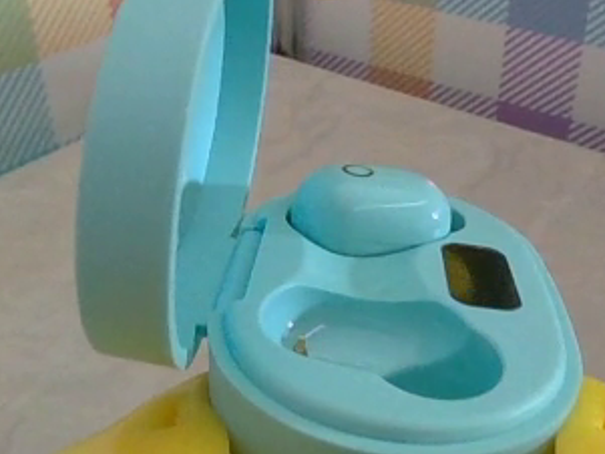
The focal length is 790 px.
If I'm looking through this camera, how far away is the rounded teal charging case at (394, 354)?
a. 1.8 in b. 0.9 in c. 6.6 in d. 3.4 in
d
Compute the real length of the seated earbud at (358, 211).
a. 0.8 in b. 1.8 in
a
